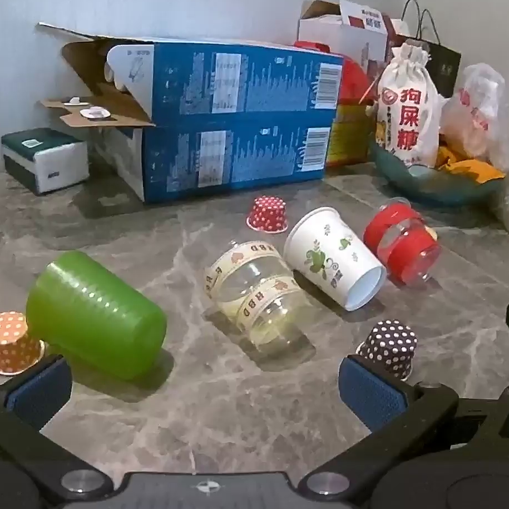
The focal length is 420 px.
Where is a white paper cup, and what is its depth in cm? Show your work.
Location: (322, 248)
Opposite edges: (299, 221), (367, 302)
Size in the image = √((367 - 299)² + (302 - 221)²) = 106 px
Physical size ≈ 9.6 cm
Depth = focal length · physical size / size in the image = 420 · 9.6 / 106 = 38.0 cm
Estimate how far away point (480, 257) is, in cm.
46.2
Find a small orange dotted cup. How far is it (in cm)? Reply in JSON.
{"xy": [10, 349], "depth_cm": 27.0}
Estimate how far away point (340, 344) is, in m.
0.324
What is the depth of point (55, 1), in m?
0.534
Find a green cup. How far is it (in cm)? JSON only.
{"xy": [82, 309], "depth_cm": 25.9}
